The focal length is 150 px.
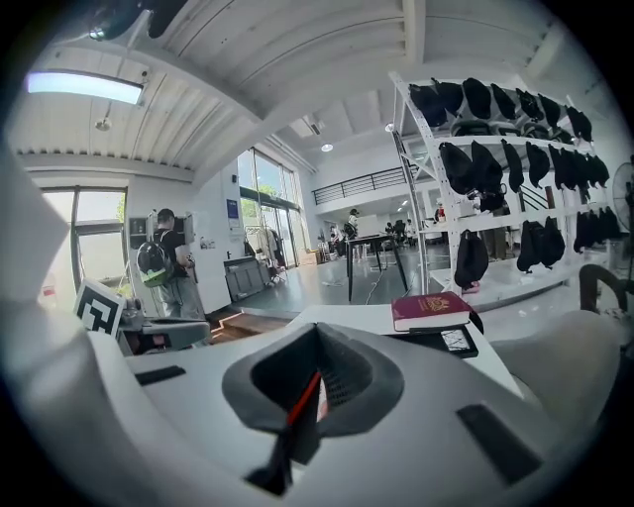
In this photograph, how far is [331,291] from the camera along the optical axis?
2255 mm

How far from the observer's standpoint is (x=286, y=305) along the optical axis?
2.02 meters

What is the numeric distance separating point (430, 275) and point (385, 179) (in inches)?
217.27

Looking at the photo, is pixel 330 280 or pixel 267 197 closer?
pixel 330 280

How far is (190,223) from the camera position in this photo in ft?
6.43

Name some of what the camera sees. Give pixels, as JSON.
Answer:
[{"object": "ceiling strip light", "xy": [85, 87]}]

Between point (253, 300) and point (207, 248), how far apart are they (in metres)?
1.20

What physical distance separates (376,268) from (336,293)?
4.643ft

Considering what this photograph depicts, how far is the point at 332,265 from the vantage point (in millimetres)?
4472

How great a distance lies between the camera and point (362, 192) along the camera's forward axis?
5.71 meters

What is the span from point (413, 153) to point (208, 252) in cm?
737.1

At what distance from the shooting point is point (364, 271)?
3.02m

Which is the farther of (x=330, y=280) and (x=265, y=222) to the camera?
(x=265, y=222)

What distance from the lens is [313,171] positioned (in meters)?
6.31

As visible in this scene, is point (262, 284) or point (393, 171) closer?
point (262, 284)

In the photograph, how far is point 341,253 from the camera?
232.09 inches

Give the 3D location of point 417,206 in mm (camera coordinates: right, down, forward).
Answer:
(811, -360, 1040)

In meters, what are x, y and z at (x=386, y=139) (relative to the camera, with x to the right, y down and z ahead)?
(2.828, -4.508, 4.843)
